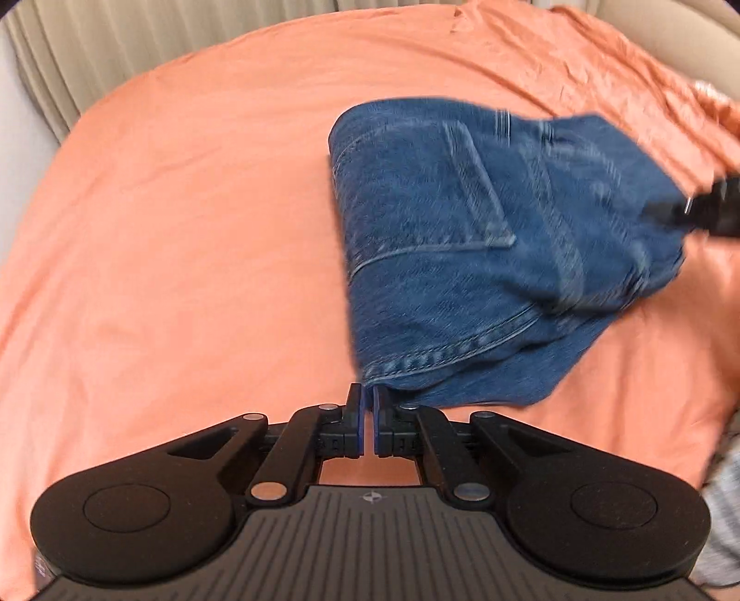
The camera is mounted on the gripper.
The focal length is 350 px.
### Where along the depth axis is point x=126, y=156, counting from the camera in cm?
33.4 cm

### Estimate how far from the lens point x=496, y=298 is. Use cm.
16.4 cm

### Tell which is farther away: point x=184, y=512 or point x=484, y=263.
point x=484, y=263

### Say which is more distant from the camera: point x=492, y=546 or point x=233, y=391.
point x=233, y=391

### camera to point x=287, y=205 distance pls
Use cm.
26.8 cm

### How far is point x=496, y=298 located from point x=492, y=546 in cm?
13.4 cm

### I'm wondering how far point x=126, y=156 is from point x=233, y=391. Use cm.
37.1 cm

